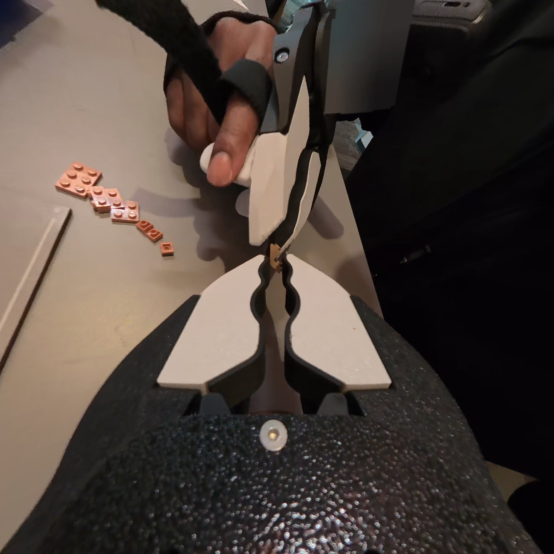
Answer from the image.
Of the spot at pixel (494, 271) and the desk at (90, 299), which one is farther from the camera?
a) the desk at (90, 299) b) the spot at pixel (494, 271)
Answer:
b
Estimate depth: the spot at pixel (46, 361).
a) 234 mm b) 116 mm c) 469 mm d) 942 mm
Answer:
b
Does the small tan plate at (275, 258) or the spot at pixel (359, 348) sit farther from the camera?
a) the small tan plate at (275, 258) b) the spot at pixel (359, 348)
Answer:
a
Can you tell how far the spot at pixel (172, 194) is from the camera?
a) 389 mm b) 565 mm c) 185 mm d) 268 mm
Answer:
c
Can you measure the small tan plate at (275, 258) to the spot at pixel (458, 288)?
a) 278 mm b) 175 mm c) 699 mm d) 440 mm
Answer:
b
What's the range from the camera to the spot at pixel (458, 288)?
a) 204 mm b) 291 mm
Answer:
a
